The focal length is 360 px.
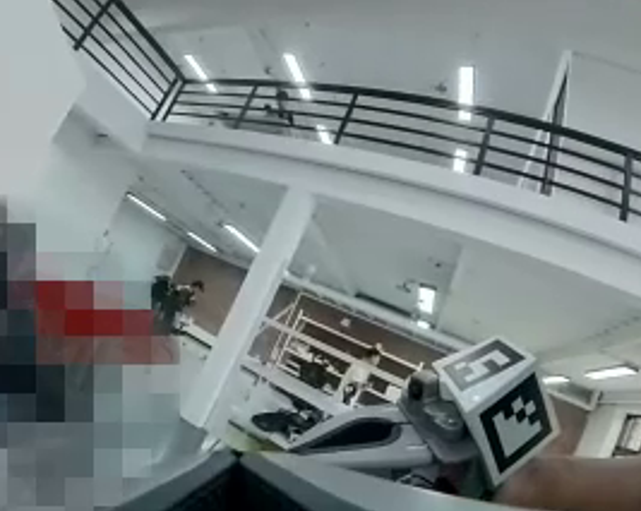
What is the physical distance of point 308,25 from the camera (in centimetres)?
561.2

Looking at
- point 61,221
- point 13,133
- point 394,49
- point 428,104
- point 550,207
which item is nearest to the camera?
point 13,133

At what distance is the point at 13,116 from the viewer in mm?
1584

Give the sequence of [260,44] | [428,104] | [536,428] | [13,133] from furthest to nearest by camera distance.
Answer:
1. [260,44]
2. [428,104]
3. [13,133]
4. [536,428]

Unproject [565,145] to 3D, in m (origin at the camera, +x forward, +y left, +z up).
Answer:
(3.283, -2.368, 1.056)

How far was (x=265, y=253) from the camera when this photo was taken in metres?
3.208

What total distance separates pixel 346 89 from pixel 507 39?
253.0 centimetres

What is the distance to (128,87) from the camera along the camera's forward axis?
4.070 meters

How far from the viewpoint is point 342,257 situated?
5911 millimetres

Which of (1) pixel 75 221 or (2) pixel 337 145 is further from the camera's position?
(1) pixel 75 221

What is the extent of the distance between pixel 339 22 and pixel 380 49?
0.811 m

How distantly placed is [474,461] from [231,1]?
6.927m

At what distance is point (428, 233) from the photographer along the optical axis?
3132mm

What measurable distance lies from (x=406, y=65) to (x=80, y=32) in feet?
15.319

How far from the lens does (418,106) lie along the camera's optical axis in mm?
3882

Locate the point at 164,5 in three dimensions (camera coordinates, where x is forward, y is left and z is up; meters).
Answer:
(5.803, 2.721, 4.844)

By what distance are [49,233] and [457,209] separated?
5135 mm

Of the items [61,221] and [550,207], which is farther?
[61,221]

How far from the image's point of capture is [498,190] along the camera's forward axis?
2819 mm

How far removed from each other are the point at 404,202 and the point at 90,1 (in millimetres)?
4091

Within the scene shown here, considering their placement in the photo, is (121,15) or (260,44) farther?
(260,44)

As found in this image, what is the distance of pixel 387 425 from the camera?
0.904ft

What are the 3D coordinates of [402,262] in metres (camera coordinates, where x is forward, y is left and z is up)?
(5.016, -1.107, -0.092)
